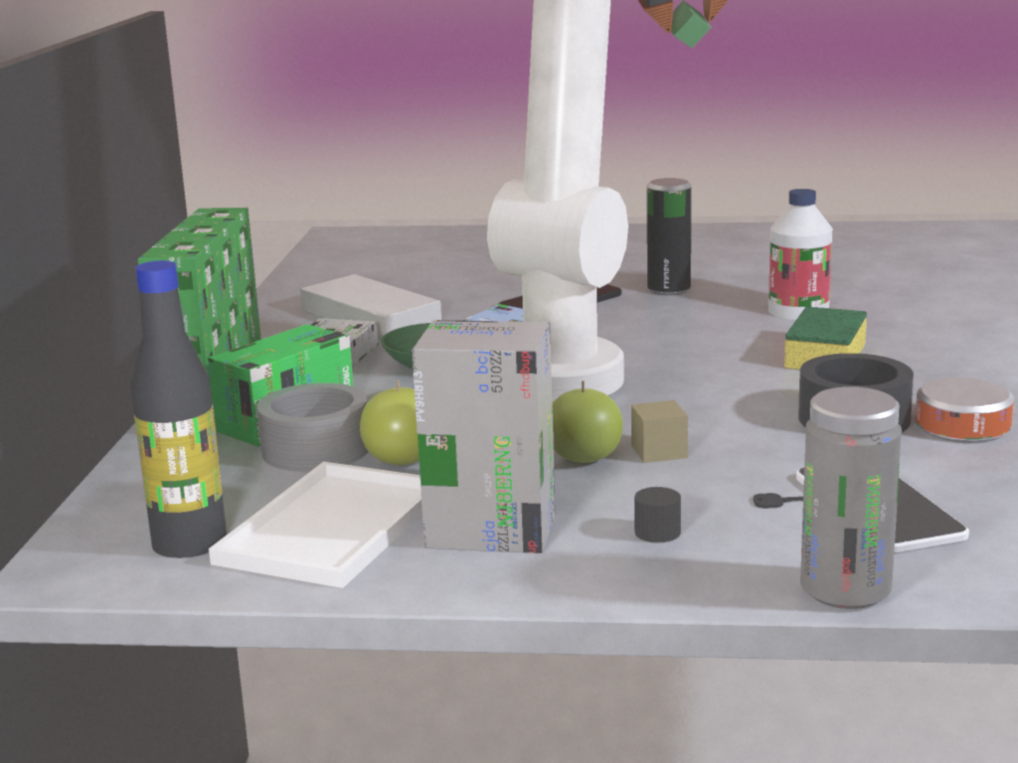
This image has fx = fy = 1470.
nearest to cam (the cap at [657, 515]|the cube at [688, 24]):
cap
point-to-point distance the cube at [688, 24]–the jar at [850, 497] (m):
0.74
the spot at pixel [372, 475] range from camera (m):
1.28
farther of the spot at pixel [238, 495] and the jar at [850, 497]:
spot at pixel [238, 495]
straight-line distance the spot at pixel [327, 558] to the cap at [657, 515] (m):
0.26
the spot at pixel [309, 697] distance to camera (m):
2.68
